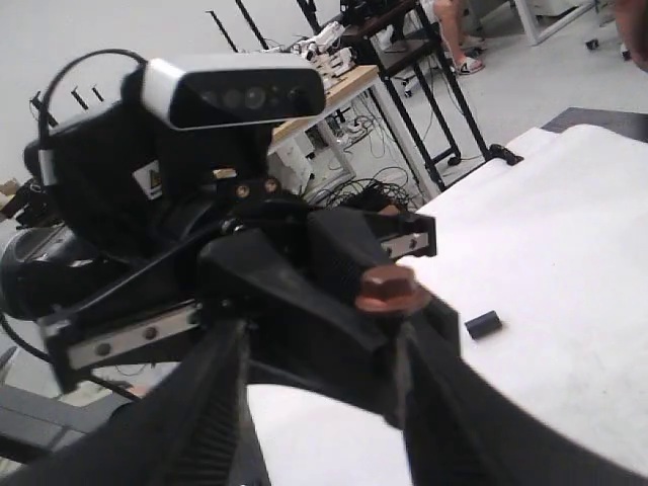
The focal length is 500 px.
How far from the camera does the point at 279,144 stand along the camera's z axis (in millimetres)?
1778

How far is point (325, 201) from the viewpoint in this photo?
9.202 ft

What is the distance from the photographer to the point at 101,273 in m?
0.228

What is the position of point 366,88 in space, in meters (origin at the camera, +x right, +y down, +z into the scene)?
(0.147, -0.480, 1.797)

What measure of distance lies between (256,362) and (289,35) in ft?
13.031

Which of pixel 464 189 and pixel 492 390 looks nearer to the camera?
pixel 492 390

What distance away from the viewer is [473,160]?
2409mm

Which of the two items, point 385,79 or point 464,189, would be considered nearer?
point 464,189

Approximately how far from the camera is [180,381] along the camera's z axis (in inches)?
3.41

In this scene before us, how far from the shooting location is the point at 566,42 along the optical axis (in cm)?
303.4

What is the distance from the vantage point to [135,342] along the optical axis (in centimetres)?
16.1

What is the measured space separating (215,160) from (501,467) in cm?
17.2

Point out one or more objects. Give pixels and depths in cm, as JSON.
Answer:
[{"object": "loose black sleeve", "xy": [482, 326], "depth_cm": 50.1}]

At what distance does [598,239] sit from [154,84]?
0.496 metres

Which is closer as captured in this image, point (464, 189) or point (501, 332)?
point (501, 332)

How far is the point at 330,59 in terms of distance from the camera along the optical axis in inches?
79.62

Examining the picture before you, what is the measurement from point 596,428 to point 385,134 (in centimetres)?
291.3

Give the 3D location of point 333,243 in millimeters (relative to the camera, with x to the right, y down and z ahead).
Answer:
(3, 8, 174)
